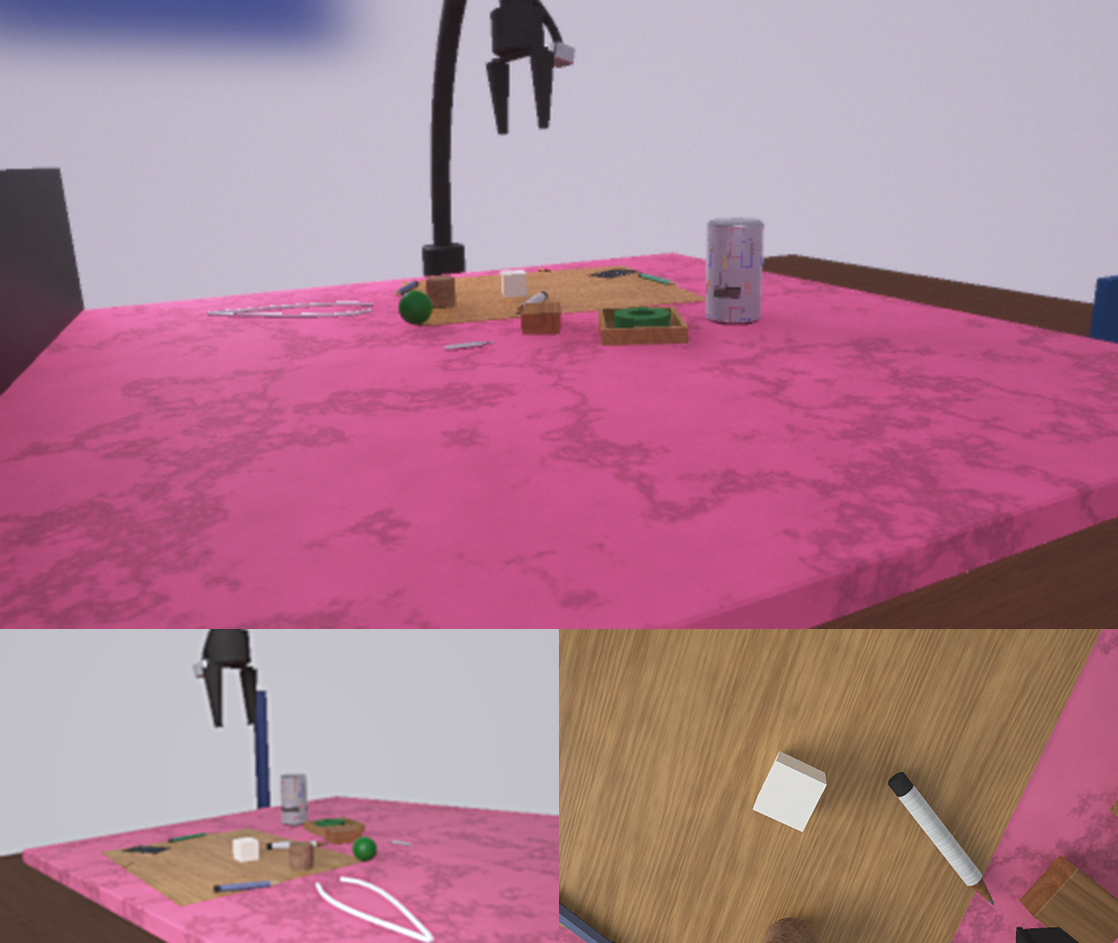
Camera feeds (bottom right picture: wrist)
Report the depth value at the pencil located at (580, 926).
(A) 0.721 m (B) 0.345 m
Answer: (B) 0.345 m
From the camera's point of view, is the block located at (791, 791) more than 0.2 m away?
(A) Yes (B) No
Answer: (A) Yes
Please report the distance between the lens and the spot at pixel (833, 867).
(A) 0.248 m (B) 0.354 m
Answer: (B) 0.354 m
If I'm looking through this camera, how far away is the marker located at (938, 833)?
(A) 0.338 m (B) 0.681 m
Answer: (A) 0.338 m
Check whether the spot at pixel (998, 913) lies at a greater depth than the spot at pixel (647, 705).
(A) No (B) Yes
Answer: (B) Yes
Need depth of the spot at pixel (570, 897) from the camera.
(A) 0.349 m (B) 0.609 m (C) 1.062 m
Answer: (A) 0.349 m
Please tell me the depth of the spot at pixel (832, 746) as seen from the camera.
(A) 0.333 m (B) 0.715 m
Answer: (A) 0.333 m
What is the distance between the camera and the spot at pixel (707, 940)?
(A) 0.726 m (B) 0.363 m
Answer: (B) 0.363 m
